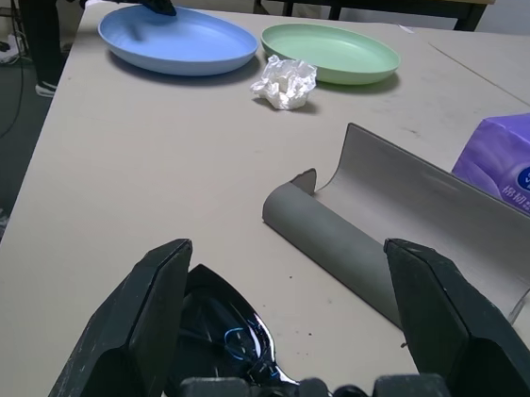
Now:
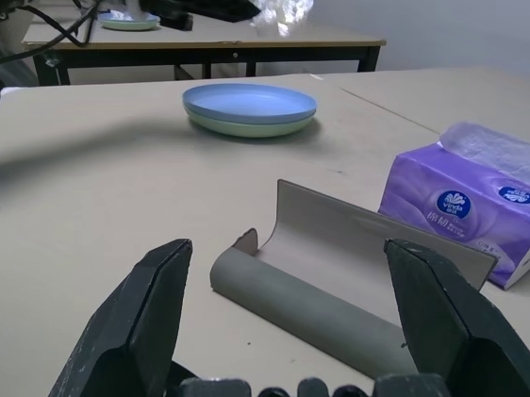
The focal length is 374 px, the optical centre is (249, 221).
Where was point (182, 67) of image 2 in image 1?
[261, 2]
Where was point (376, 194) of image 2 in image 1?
[451, 157]
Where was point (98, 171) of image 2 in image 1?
[168, 92]
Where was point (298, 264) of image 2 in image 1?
[352, 214]
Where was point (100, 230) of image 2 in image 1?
[163, 148]
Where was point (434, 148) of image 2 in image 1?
[529, 117]
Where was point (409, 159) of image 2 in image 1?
[497, 125]
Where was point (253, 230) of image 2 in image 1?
[313, 170]
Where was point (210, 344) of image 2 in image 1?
[253, 270]
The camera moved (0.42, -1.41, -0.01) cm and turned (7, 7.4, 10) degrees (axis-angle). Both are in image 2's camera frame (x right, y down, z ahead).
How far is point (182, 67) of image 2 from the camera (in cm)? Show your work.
In image 1: (261, 2)
Lens distortion: small
Without the rotation = (261, 2) rotated by (-7, -7.4, -10) degrees = (181, 63)
Disparity in y = 63 - 67 = -4 px, too small to triangulate
Estimated depth ≈ 128.4 cm
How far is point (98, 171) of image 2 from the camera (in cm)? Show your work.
In image 1: (168, 92)
Lens distortion: small
Without the rotation = (168, 92) rotated by (-7, -7.4, -10) degrees = (102, 157)
Disparity in y = 157 - 171 = -14 px
Pixels from centre = 157 - 221 = -64 px
Depth = (focal length * move down - pixels from centre * move ahead) / disparity = (374 * (-1.41) - (-64) * (-0.01)) / (-14) = (-527.34 - 0.64) / (-14) = -527.98 / (-14) = 37.7 cm
